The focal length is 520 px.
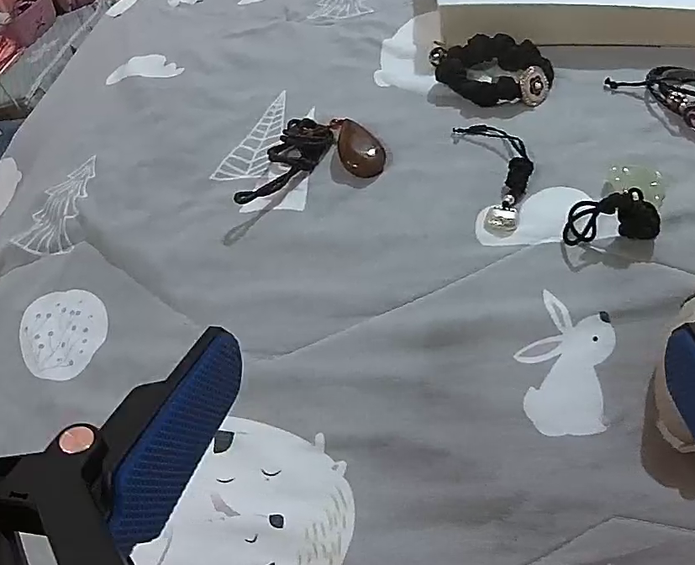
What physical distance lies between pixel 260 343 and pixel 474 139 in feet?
0.516

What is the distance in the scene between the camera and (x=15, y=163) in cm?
33.5

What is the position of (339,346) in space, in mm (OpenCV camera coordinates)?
(-4, 27, 219)

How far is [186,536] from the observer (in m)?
0.184

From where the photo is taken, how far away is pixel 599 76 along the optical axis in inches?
11.14

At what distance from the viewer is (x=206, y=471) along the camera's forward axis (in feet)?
0.649

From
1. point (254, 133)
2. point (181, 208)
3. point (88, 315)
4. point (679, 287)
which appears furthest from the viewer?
point (254, 133)

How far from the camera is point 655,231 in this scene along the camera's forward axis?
209mm

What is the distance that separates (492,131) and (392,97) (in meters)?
0.068

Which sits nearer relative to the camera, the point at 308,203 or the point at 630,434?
the point at 630,434

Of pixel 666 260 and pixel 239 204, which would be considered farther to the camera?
pixel 239 204

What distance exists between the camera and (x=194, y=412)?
3.89 inches

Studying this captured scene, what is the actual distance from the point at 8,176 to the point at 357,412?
0.314 meters

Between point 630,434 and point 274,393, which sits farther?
point 274,393

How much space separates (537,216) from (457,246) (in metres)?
0.043

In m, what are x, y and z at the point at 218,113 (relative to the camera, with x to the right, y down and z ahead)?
(-0.087, -0.106, 0.319)

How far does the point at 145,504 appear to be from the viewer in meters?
0.079

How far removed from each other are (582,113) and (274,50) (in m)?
0.223

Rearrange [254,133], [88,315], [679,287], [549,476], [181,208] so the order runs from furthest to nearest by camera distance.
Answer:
[254,133], [181,208], [88,315], [679,287], [549,476]

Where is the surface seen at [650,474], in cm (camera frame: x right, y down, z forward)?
(10.7, 7.8, 16.2)

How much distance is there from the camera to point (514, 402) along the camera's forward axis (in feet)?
0.627

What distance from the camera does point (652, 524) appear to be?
151 millimetres

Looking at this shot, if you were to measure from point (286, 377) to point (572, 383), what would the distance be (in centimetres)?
11.5
